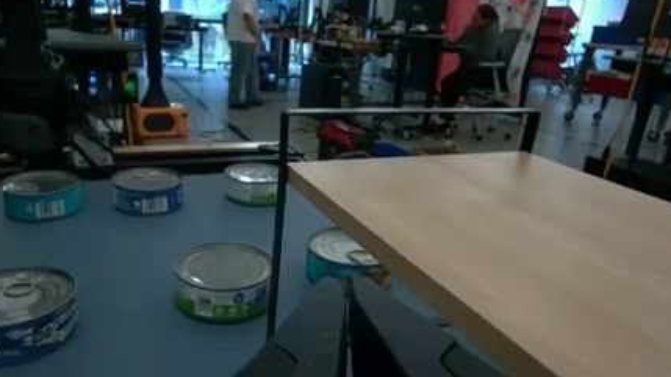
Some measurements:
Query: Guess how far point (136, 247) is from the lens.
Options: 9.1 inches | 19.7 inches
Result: 19.7 inches
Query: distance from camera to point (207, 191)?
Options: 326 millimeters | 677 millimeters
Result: 677 millimeters
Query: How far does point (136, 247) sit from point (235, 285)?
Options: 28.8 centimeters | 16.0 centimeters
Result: 16.0 centimeters
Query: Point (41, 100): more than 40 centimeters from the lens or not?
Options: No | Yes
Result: Yes
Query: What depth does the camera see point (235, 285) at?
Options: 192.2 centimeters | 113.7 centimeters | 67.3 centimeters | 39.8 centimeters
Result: 39.8 centimeters
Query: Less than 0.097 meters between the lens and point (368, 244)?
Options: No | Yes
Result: No
